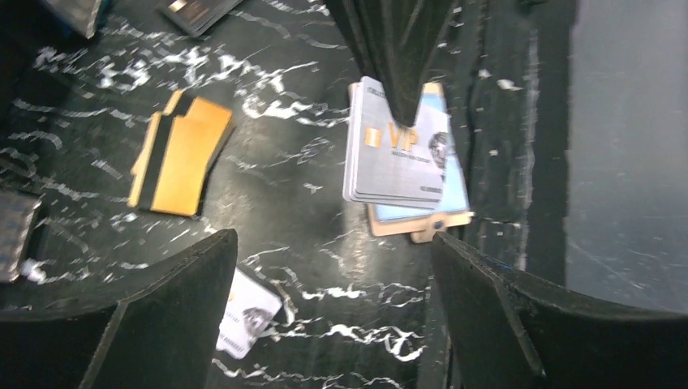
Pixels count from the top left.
estimated depth of the spot at (596,23) ... 45.8 centimeters
nearer to lens (the spot at (631,250) / the spot at (163,289)) ... The spot at (163,289)
the spot at (556,245) depth beyond the spot at (390,138) ... 20.2 centimeters
the spot at (384,365) depth value ... 32.0 centimeters
